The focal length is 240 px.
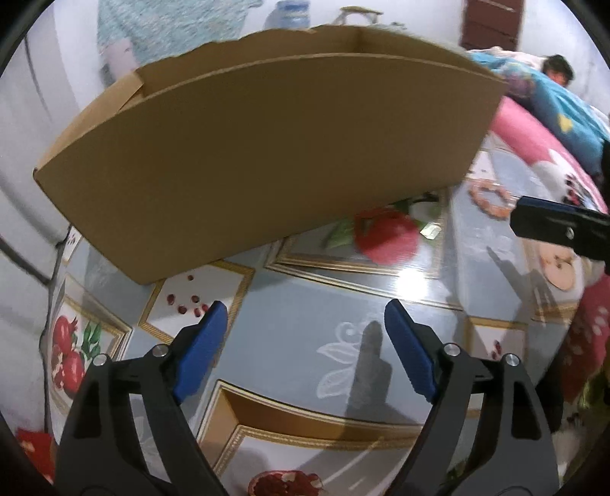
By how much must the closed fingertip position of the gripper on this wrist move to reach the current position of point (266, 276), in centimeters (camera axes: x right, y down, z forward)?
(-2.5, -1.4, 1.5)

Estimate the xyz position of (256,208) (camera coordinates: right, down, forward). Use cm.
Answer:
(-2.7, -1.9, 12.3)

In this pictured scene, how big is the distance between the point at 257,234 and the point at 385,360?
0.350 ft

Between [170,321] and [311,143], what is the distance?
0.135 metres

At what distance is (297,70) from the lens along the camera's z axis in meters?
0.067

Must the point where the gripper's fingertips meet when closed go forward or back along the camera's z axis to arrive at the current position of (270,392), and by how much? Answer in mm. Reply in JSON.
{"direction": "back", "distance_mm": 24}

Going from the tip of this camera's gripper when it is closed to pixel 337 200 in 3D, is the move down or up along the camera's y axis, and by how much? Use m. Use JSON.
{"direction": "up", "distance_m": 0.062}

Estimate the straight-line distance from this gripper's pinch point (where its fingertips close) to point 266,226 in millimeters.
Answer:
52

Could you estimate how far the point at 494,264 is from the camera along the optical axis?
0.141 meters

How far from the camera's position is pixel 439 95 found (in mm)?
93

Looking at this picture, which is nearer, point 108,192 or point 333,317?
point 108,192

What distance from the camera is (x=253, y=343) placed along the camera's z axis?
0.122m

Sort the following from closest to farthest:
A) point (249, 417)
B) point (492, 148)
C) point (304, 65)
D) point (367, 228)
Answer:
1. point (304, 65)
2. point (249, 417)
3. point (367, 228)
4. point (492, 148)

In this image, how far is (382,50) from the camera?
204 millimetres

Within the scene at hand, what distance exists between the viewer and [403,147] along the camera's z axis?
12.2 centimetres

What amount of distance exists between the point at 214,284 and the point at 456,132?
19.5 cm

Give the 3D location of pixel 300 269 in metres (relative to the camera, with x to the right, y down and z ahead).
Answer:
(-0.004, 0.017, 0.147)

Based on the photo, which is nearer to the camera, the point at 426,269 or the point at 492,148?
the point at 426,269

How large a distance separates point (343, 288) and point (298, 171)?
7.3 cm

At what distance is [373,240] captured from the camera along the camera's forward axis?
157 mm

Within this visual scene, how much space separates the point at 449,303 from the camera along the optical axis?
0.421ft

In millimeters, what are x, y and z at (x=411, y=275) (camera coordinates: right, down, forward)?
(68, 21, 141)

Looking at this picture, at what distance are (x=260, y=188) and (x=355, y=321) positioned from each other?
0.293 feet

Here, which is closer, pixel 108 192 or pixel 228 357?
pixel 108 192

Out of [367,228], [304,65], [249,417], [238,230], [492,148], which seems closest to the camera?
[304,65]

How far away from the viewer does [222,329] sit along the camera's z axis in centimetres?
10.6

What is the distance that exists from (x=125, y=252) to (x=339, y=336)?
0.135 metres
